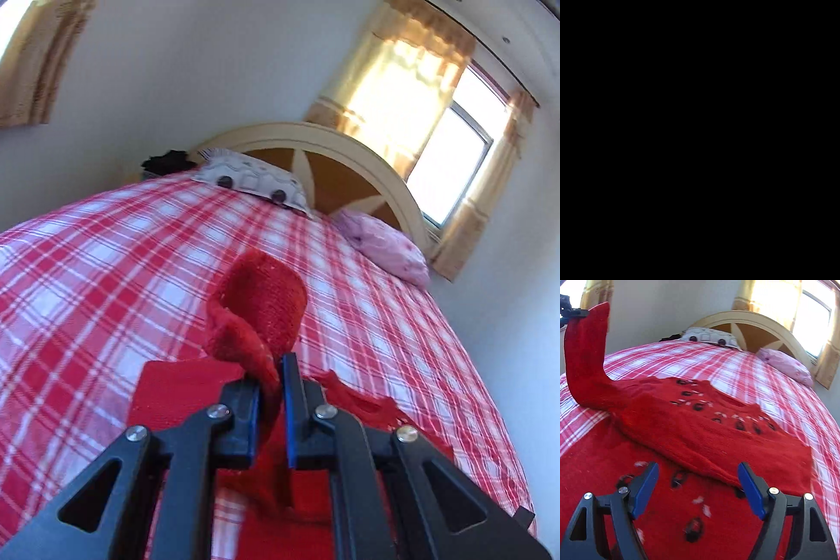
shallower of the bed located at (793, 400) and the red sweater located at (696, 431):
the red sweater
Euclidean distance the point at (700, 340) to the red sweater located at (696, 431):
1.172 metres
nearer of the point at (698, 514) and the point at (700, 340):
the point at (698, 514)
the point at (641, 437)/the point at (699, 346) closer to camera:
the point at (641, 437)
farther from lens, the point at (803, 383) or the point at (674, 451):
the point at (803, 383)
